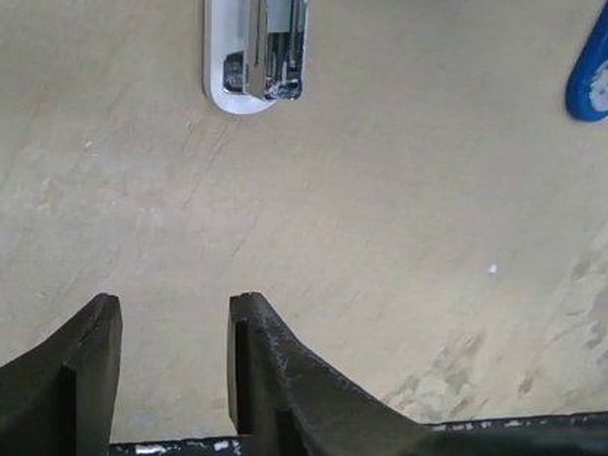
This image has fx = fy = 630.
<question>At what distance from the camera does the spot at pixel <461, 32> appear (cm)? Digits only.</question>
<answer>27.3</answer>
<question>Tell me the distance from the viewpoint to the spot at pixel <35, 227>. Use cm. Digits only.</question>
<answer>20.0</answer>
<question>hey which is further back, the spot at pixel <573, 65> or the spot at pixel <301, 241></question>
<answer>spot at pixel <573, 65></answer>
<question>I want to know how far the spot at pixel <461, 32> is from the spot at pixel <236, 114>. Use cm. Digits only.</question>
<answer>10.9</answer>
